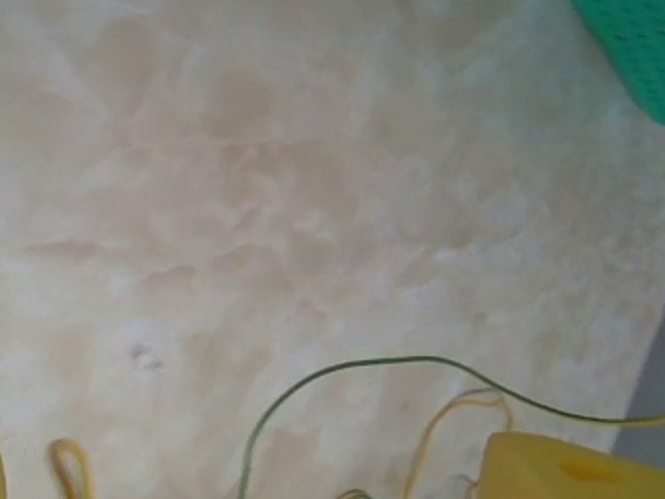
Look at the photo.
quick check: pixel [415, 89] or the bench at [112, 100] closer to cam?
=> That would be the bench at [112, 100].
